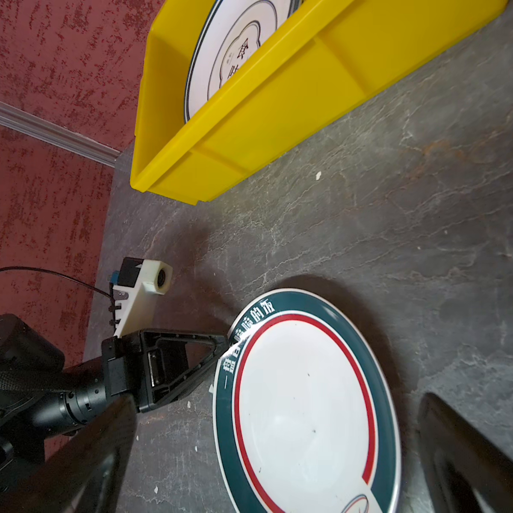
Is the yellow plastic bin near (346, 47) positioned to the left or right of the gripper in this frame? Return JSON. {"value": "right"}
Work out how much the end effector should move sideways and vertically to point at the green-rimmed plate near (307, 431). (Unit: inches) Return JSON. Count right and down as positive. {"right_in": 1.0, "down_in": 5.0}
can u tell if the top plate near (241, 24) is left or right of gripper
Return JSON. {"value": "left"}
Please report the distance between the lens and the yellow plastic bin. (Unit: inches) Return JSON. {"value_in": 7.5}
How far away along the pointing direction is the top plate near (241, 24) from the gripper fingertips in inches? Return JSON. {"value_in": 13.2}
